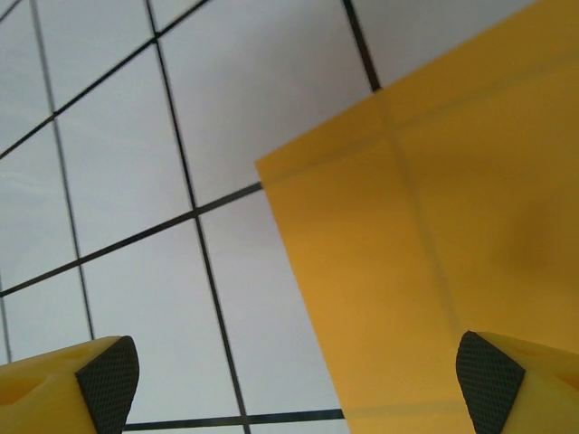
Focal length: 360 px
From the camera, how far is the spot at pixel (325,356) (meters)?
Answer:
0.145 m
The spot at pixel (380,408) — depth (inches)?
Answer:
5.3 in
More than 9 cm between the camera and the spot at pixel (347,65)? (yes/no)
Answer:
yes
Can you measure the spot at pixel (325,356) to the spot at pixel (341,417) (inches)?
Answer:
1.0 in
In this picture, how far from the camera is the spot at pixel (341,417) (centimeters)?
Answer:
14.1 cm
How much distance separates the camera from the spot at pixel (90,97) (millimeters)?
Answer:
217 mm
